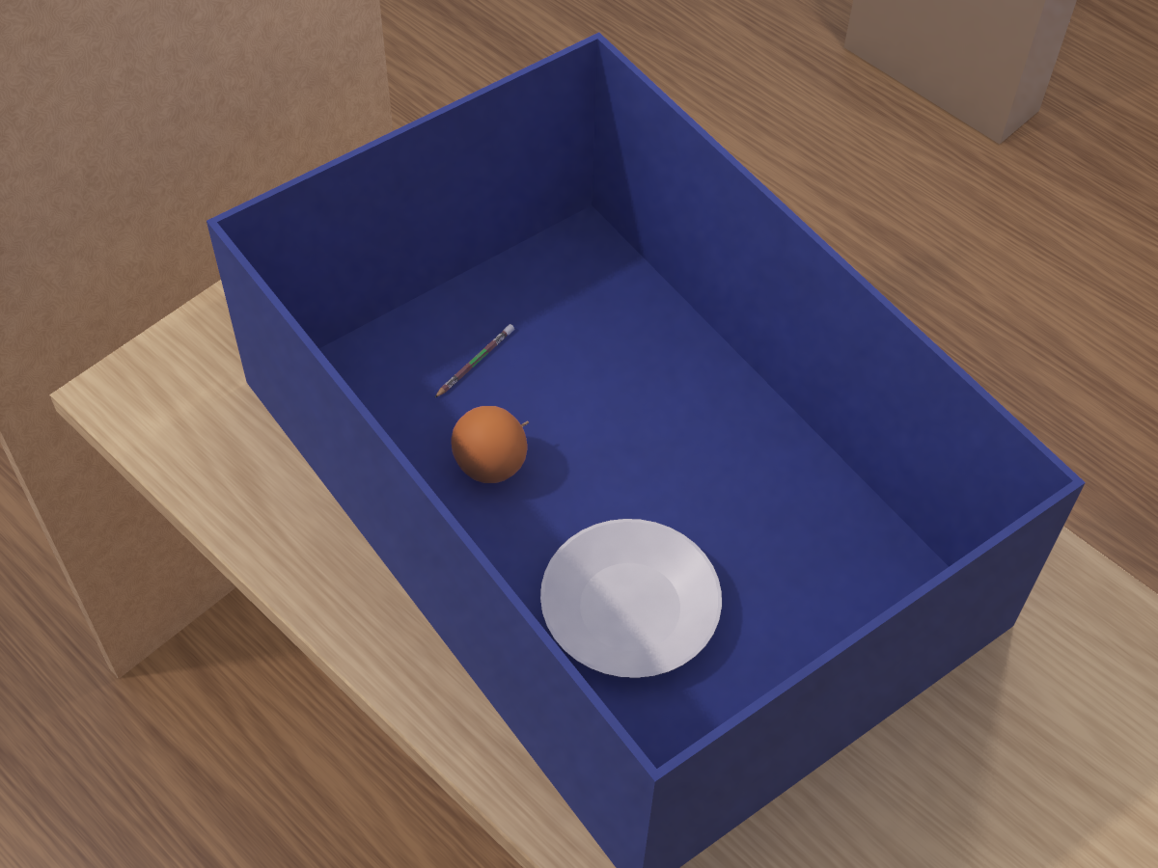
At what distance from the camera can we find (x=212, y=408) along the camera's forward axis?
1479 millimetres

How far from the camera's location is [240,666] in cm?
222.1

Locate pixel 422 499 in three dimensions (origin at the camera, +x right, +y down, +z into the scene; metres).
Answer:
(-0.115, 0.048, 1.180)

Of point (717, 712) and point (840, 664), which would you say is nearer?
point (840, 664)

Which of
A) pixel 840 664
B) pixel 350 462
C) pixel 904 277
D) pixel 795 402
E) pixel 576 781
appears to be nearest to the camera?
pixel 840 664

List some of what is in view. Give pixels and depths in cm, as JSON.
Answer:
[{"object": "plate", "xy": [631, 598], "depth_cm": 136.3}]

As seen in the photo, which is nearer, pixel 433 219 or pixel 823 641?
pixel 823 641

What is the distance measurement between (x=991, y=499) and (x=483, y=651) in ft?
1.382

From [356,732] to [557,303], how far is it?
2.812 ft

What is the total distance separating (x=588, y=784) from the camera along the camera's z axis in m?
1.184

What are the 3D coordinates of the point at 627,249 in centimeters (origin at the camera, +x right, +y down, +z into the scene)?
(4.8, -18.3, 159.6)

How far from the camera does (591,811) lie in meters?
1.215

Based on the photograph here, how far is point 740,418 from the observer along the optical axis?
1.479m

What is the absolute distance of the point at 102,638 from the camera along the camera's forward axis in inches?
83.39

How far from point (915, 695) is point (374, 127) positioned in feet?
3.153

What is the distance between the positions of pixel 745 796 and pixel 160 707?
1.201 meters

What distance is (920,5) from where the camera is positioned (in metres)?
2.770

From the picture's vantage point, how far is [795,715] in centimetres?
113.8
